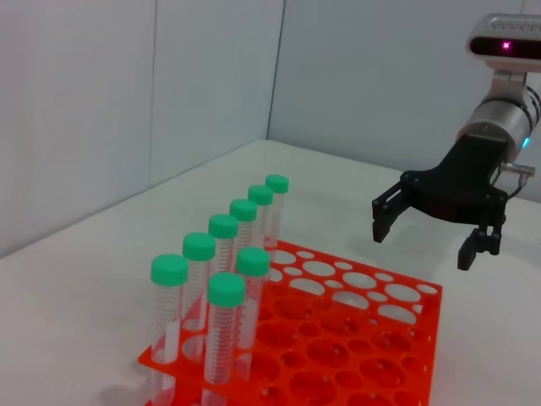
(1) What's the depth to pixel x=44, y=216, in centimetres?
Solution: I'd estimate 53.0 centimetres.
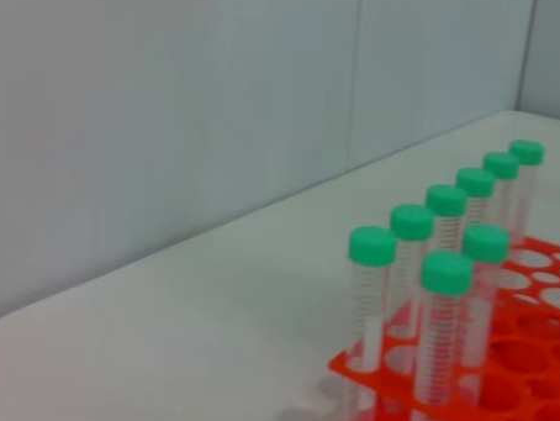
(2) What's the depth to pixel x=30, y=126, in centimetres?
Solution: I'd estimate 46.1 centimetres.
